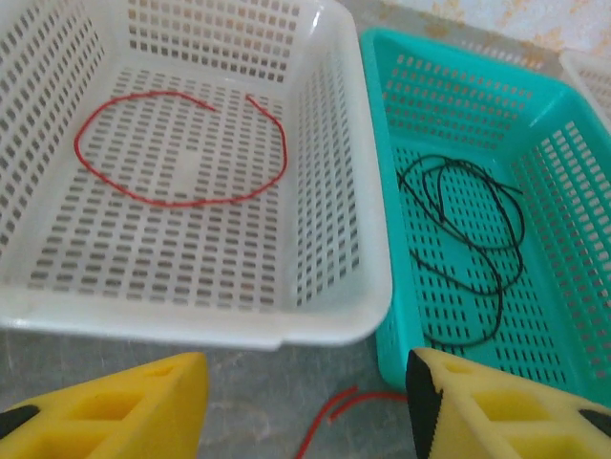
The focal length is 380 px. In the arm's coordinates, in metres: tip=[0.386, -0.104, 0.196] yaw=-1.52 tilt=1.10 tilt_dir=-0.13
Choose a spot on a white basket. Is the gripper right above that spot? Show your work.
White basket: pixel (287, 265)
Where the gripper would land: (220, 445)
Error right in the picture ~ 0.038 m
Error up in the picture ~ 0.127 m
Picture right, in the arm's axes = (cos(yaw), sin(yaw)) = (cos(-1.52), sin(-1.52)) = (0.051, -0.999)
Picture up, in the arm's axes = (-sin(yaw), cos(yaw)) = (0.999, 0.051)
Move = error right * picture right + error up * picture up = 0.038 * (0.051, -0.999) + 0.127 * (0.999, 0.051) = (0.129, -0.031) m
Goal = tip + move = (0.386, -0.104) + (0.129, -0.031) = (0.515, -0.135) m
Length of the move = sqrt(0.129**2 + (-0.031)**2) = 0.133 m
Lined up (within 0.02 m)? 0.133 >= 0.02, so no
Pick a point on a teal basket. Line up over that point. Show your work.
Teal basket: pixel (442, 99)
Where the gripper would land: (220, 445)
Error right in the picture ~ 0.196 m
Error up in the picture ~ 0.330 m
Picture right, in the arm's axes = (cos(yaw), sin(yaw)) = (cos(-1.52), sin(-1.52)) = (0.051, -0.999)
Picture up, in the arm's axes = (-sin(yaw), cos(yaw)) = (0.999, 0.051)
Move = error right * picture right + error up * picture up = 0.196 * (0.051, -0.999) + 0.330 * (0.999, 0.051) = (0.340, -0.179) m
Goal = tip + move = (0.386, -0.104) + (0.340, -0.179) = (0.726, -0.283) m
Length of the move = sqrt(0.340**2 + (-0.179)**2) = 0.384 m
Lined up to begin with (within 0.02 m)? 0.384 >= 0.02, so no
